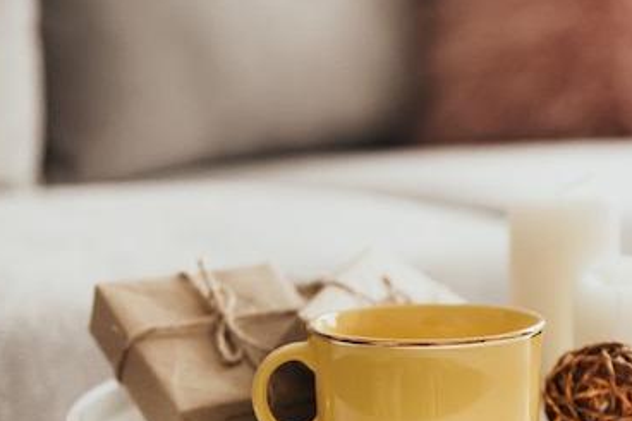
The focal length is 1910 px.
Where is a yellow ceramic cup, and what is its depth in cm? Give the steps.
Location: (418, 394)
Edge pixels: (253, 397), (538, 390)
Apparent span = √((538 - 253)² + (397 - 390)²) = 285 px
Actual span ≈ 13.5 cm
Depth = focal length × actual span / apparent span = 1910 × 13.5 / 285 = 90.5 cm
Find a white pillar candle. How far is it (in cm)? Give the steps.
Location: (557, 258)
Edge pixels: (543, 373), (571, 195)
Apparent span = √((571 - 543)² + (373 - 195)²) = 180 px
Actual span ≈ 10.6 cm
Depth = focal length × actual span / apparent span = 1910 × 10.6 / 180 = 112.5 cm
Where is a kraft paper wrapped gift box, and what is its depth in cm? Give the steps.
Location: (194, 349)
Edge pixels: (131, 396), (287, 280)
Apparent span = √((287 - 131)² + (396 - 280)²) = 194 px
Actual span ≈ 10.2 cm
Depth = focal length × actual span / apparent span = 1910 × 10.2 / 194 = 100.4 cm
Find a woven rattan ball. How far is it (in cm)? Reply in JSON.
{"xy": [600, 399], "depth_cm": 95.9}
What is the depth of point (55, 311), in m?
1.174
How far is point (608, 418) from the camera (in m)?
0.960
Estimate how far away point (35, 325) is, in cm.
115.6
